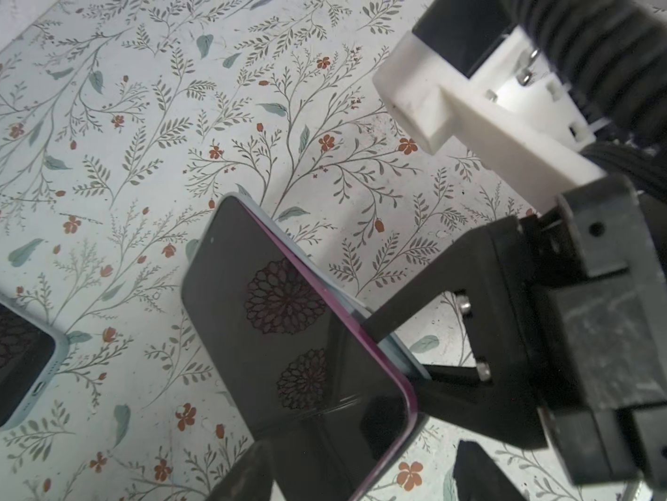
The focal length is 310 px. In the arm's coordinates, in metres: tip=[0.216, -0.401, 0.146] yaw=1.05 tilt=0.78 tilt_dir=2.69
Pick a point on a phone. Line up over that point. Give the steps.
Phone: at (323, 397)
Going straight down, the gripper lands at: (366, 445)
Offset right in the picture: about -0.018 m
Offset up in the picture: about 0.016 m
Picture right, in the arm's axes = (cos(yaw), sin(yaw)) = (cos(1.05), sin(1.05)) = (0.498, 0.867)
Picture up, in the arm's axes = (-sin(yaw), cos(yaw)) = (-0.867, 0.498)
Move = offset right * picture right + offset up * picture up = -0.018 * (0.498, 0.867) + 0.016 * (-0.867, 0.498) = (-0.023, -0.008) m
New position = tip + move = (0.216, -0.401) + (-0.023, -0.008) = (0.193, -0.409) m
Length of the move = sqrt((-0.023)^2 + (-0.008)^2) = 0.024 m
Already lined up (within 0.02 m)? 0.024 >= 0.02, so no
